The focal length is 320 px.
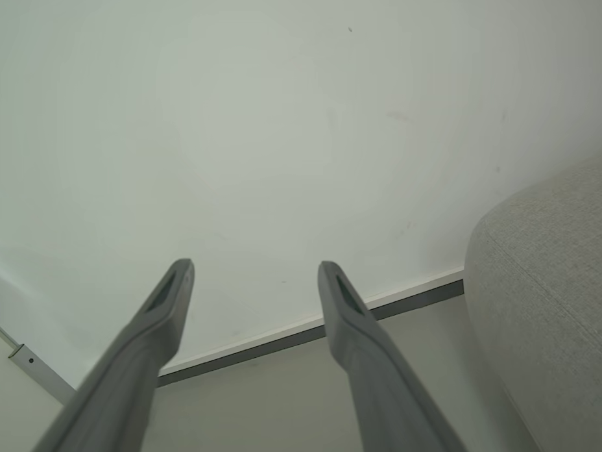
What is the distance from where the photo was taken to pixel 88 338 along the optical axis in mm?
855

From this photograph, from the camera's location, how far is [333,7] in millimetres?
526

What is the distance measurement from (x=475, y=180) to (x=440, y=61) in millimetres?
227

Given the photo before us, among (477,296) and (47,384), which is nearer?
(477,296)

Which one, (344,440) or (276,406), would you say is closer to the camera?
(344,440)

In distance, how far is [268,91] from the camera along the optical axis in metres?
0.58

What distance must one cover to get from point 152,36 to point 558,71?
67.5cm

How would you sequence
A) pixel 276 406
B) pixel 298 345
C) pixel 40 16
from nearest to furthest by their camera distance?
pixel 40 16 < pixel 276 406 < pixel 298 345

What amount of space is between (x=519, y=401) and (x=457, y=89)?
1.553 ft

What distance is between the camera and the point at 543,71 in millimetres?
564

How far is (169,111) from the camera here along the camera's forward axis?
59.0 cm

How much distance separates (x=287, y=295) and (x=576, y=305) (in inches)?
22.44

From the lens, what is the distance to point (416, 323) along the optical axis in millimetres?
742

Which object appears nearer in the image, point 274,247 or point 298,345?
point 274,247

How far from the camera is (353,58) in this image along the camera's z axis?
557 millimetres

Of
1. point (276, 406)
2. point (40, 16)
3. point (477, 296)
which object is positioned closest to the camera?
point (477, 296)

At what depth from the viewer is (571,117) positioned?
1.949 ft

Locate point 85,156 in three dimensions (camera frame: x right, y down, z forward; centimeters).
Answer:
(-45.2, -14.9, 62.5)

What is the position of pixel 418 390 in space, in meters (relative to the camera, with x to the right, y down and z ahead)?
(0.024, 0.034, 0.066)

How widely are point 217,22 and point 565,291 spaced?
0.59 meters

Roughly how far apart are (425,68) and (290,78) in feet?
0.72

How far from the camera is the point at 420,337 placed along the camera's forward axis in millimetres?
708

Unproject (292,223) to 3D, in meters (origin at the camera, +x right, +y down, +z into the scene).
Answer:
(-0.019, -0.005, 0.687)
